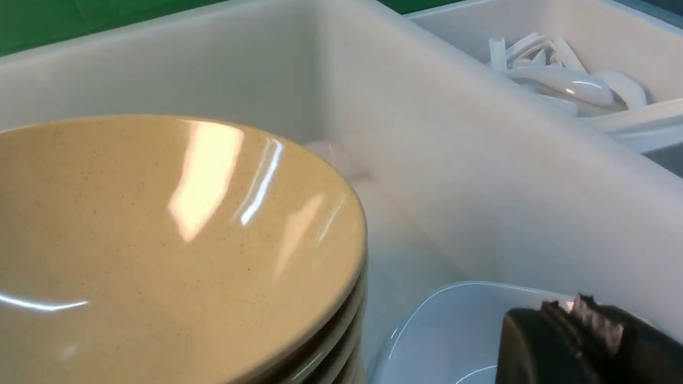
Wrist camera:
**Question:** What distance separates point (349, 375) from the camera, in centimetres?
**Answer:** 26.8 centimetres

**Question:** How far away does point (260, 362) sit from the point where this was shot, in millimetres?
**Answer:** 206 millimetres

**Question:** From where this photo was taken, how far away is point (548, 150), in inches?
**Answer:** 15.5 inches

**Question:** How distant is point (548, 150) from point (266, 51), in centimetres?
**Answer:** 30.7 centimetres

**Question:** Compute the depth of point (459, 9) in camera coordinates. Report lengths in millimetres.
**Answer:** 684 millimetres

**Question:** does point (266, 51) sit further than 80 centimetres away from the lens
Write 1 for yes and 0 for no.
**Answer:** 0

